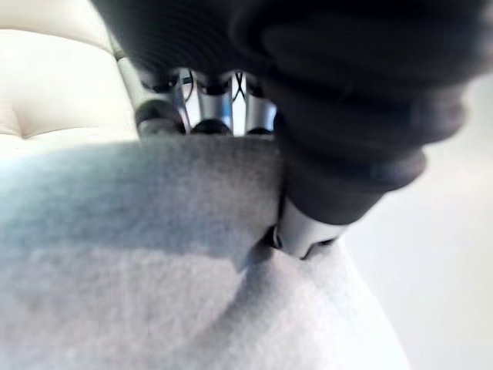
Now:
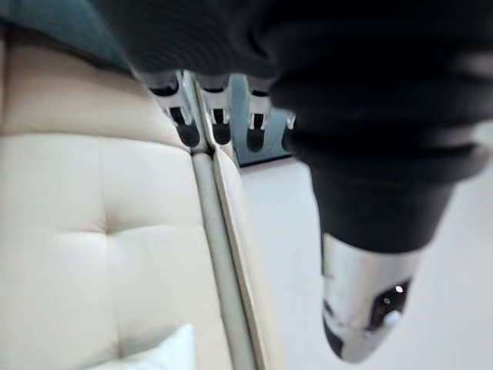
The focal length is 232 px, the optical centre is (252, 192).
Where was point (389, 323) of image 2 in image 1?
moved
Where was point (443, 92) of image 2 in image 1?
on the gripper
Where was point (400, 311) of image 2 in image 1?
moved
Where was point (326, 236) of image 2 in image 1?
on the gripper
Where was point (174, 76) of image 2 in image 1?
on the gripper
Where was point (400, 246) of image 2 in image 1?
on the gripper
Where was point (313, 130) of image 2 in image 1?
on the gripper
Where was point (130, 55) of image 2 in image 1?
on the gripper
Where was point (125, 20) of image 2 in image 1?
on the gripper
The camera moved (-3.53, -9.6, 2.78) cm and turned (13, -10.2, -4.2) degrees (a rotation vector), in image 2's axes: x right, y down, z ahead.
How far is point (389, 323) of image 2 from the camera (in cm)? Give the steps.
Same point in image 1: it moved, so can't triangulate
Depth ~ 9.4 cm
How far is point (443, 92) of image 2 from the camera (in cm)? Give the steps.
Same point in image 1: it moves with the camera, so can't triangulate
Depth ~ 4.4 cm
